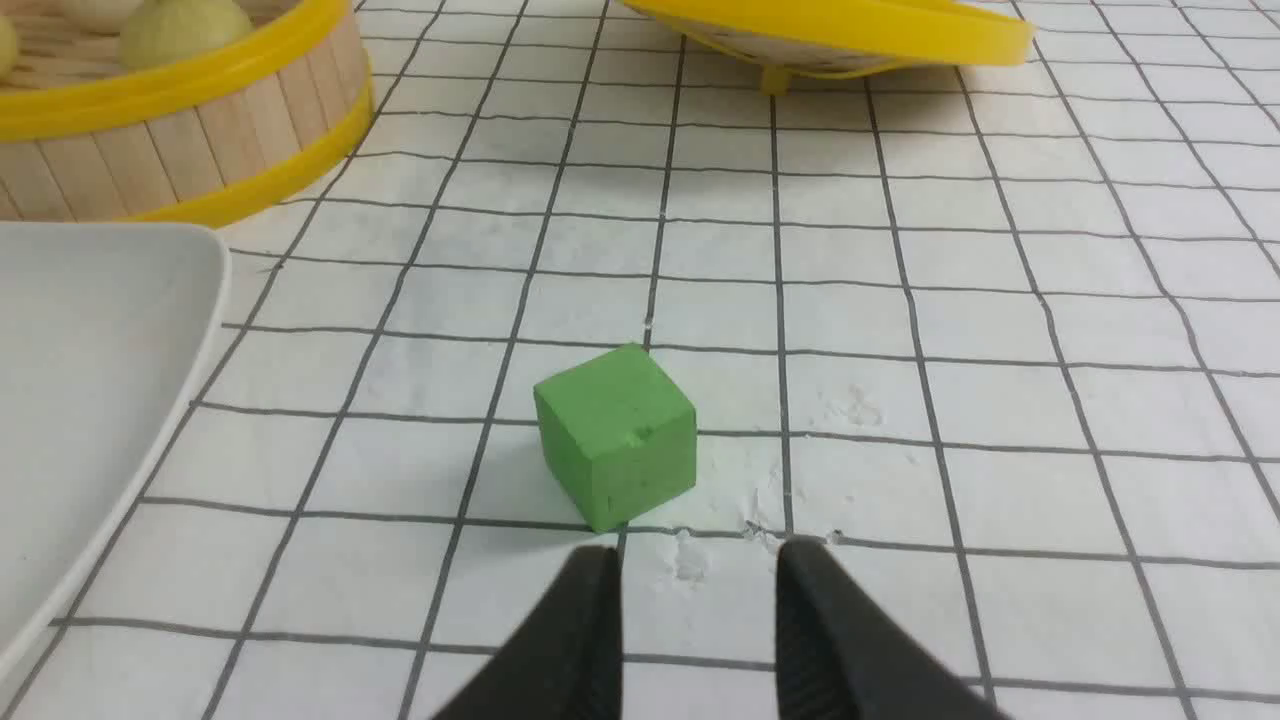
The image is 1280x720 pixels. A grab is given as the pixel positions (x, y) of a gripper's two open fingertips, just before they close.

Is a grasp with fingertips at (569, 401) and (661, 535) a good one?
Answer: Yes

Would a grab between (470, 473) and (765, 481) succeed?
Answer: Yes

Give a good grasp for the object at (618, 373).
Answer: [[485, 484], [744, 438]]

